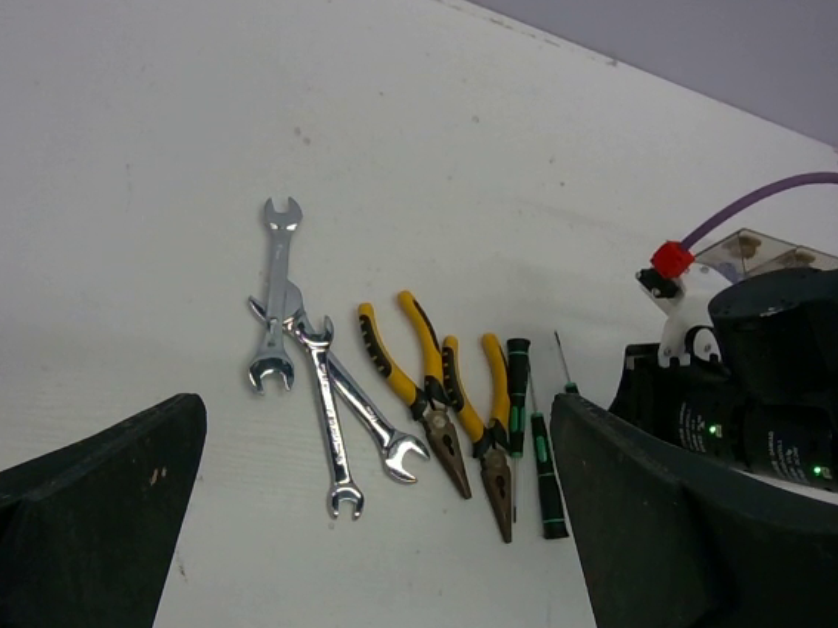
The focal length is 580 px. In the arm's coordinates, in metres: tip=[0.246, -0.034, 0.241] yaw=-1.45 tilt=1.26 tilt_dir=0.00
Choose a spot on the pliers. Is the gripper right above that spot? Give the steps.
Pliers: pixel (429, 404)
Spot straight below the gripper: (251, 494)
Gap right in the image ≈ 0.125 m
Gap up in the image ≈ 0.069 m
Image right, in the arm's axes = (cos(yaw), sin(yaw)) = (cos(-1.45), sin(-1.45)) = (0.121, -0.993)
Image up, in the arm's axes = (-sin(yaw), cos(yaw)) = (0.993, 0.121)
Move = gap right × image right + gap up × image up = 0.125 × (0.121, -0.993) + 0.069 × (0.993, 0.121) = (0.084, -0.116) m
Target = tip + move = (0.246, -0.034) + (0.084, -0.116) = (0.330, -0.150) m
Distance to move = √(0.084² + (-0.116)²) = 0.143 m
Lined up (within 0.02 m)? 0.143 ≥ 0.02, so no
